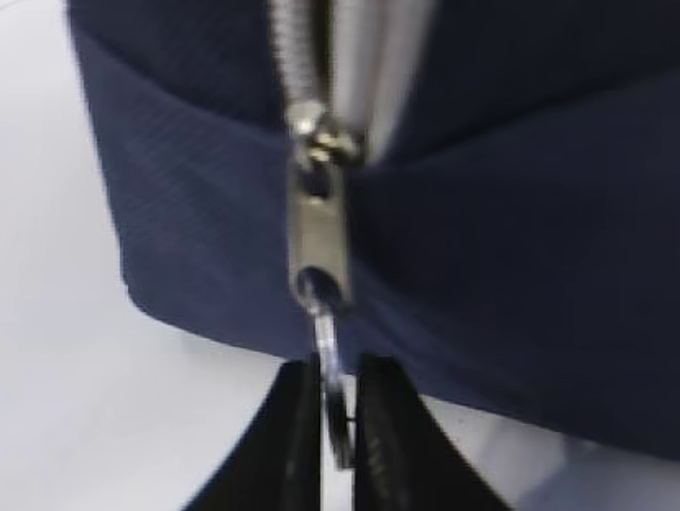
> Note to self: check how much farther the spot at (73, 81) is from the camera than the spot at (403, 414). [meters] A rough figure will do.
0.17 m
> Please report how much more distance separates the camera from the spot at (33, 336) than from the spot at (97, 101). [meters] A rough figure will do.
0.08 m
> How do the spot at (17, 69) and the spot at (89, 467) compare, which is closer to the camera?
The spot at (89, 467)
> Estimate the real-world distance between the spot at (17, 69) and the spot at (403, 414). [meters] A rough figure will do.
0.23 m
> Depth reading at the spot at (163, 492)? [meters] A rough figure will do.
0.17 m
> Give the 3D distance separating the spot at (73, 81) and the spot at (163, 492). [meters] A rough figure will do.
0.15 m
